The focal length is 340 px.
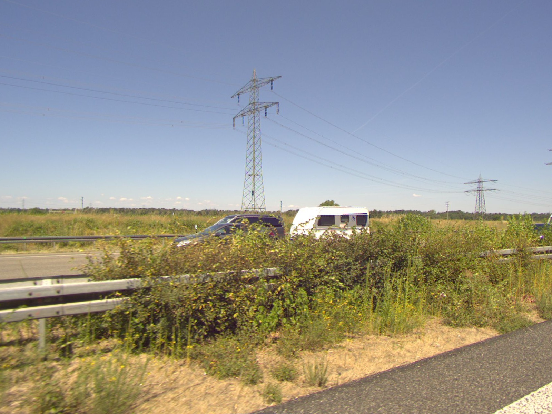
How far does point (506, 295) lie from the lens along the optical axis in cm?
524

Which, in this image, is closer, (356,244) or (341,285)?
(341,285)

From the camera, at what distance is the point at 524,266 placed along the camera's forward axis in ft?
26.5

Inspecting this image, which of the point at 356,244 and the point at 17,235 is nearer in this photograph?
the point at 356,244

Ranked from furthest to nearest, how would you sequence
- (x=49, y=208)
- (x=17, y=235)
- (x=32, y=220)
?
(x=49, y=208) > (x=32, y=220) > (x=17, y=235)

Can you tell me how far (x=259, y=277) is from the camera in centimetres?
395

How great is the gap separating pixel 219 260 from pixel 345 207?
18.8 m

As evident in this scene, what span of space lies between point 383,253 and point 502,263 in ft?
12.5

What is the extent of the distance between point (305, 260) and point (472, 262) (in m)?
3.96

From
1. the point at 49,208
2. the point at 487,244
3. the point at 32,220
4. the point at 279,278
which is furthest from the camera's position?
the point at 49,208

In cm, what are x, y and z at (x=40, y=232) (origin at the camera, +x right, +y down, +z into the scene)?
(-1439, 151, 2026)

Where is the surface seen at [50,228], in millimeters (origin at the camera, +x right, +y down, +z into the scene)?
(-14237, 1330, 20979)

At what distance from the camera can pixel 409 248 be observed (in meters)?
5.59

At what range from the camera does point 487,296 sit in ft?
19.9

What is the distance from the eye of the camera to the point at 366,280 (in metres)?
5.38

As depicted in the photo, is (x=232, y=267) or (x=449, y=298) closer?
(x=232, y=267)

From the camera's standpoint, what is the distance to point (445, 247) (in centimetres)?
632

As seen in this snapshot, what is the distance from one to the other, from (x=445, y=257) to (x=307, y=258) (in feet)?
10.6

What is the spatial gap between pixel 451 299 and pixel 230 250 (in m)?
3.16

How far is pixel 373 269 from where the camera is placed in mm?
5374

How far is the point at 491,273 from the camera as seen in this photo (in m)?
7.57

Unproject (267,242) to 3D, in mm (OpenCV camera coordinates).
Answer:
(-121, 501, 5012)

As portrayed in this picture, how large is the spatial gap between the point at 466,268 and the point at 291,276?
3.71 meters
